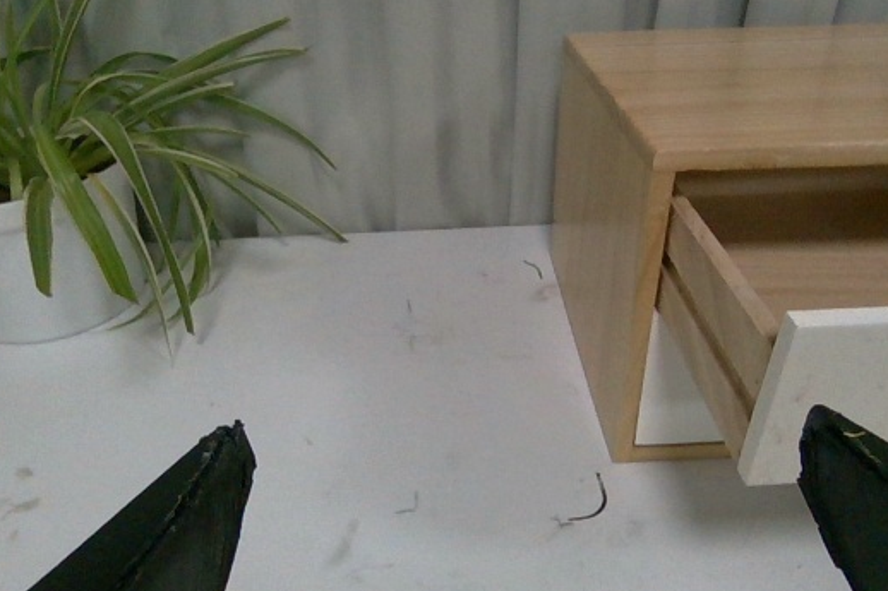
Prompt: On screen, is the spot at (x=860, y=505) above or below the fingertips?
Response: Below

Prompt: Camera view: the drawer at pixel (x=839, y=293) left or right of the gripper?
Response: Right

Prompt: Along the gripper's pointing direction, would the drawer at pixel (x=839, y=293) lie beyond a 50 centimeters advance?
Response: No

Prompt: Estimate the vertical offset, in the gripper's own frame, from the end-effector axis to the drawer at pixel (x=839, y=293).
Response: Down: 11.8 centimeters

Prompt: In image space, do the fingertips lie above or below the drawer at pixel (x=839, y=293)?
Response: Below

